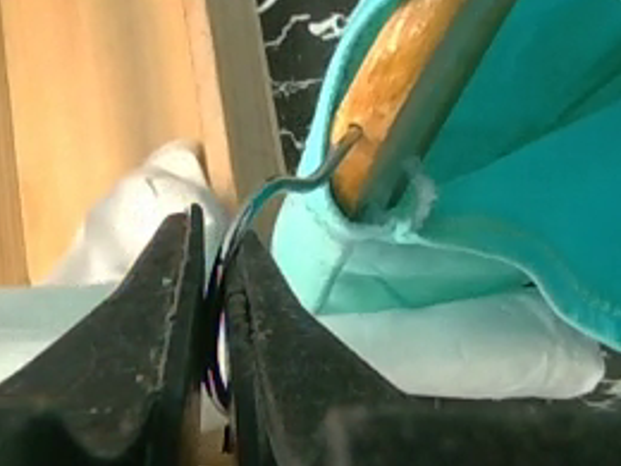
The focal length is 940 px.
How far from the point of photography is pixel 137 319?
0.102 meters

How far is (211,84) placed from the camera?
0.510 meters

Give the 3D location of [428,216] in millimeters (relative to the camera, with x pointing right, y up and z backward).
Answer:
(26, 4, -214)

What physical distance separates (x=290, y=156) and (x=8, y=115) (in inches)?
9.52

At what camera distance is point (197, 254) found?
0.128 m

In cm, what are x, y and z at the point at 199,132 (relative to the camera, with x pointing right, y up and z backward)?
(-6.8, 6.2, -56.9)

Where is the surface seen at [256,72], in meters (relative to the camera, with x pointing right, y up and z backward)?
(-0.032, 0.093, -0.540)

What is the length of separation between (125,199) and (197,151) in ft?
0.170

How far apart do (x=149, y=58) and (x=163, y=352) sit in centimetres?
52.4

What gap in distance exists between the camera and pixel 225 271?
4.95 inches

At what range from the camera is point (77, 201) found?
0.625 meters

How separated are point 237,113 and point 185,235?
1.273 feet

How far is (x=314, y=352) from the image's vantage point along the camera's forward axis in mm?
94

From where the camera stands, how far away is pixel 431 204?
0.677 ft

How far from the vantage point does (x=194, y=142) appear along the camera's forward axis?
0.557 metres

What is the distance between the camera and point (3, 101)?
2.162 ft

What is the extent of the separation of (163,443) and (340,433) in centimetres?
3.8
